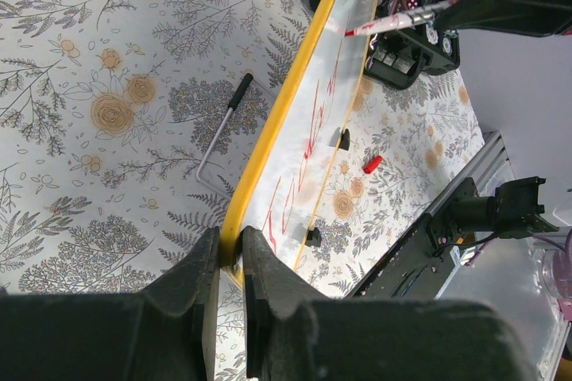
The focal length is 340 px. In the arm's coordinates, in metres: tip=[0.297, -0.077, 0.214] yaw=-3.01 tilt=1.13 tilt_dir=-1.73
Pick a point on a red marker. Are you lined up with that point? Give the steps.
Red marker: at (370, 167)
Going straight down, the gripper lands at: (125, 245)
Gap right in the image: about 0.354 m
Gap up in the image: about 0.123 m
Image right, in the arm's axes = (cos(yaw), sin(yaw)) = (cos(-3.01), sin(-3.01)) = (-0.991, -0.131)
Image up, in the arm's axes = (-sin(yaw), cos(yaw)) = (0.131, -0.991)
Move = gap right * image right + gap up * image up = 0.354 * (-0.991, -0.131) + 0.123 * (0.131, -0.991) = (-0.335, -0.168) m
New position = tip + move = (0.297, -0.077) + (-0.335, -0.168) = (-0.038, -0.245) m
Distance to move = sqrt((-0.335)^2 + (-0.168)^2) = 0.375 m
Lined up (within 0.02 m)? 0.375 >= 0.02, so no
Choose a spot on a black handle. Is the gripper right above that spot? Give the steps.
Black handle: at (246, 81)
Going straight down, the gripper lands at: (125, 245)
Gap right in the image: about 0.128 m
Gap up in the image: about 0.197 m
Image right, in the arm's axes = (cos(yaw), sin(yaw)) = (cos(-3.01), sin(-3.01)) = (-0.991, -0.131)
Image up, in the arm's axes = (-sin(yaw), cos(yaw)) = (0.131, -0.991)
Move = gap right * image right + gap up * image up = 0.128 * (-0.991, -0.131) + 0.197 * (0.131, -0.991) = (-0.101, -0.212) m
New position = tip + move = (0.297, -0.077) + (-0.101, -0.212) = (0.196, -0.289) m
Distance to move = sqrt((-0.101)^2 + (-0.212)^2) = 0.235 m
Lined up (within 0.02 m)? 0.235 >= 0.02, so no
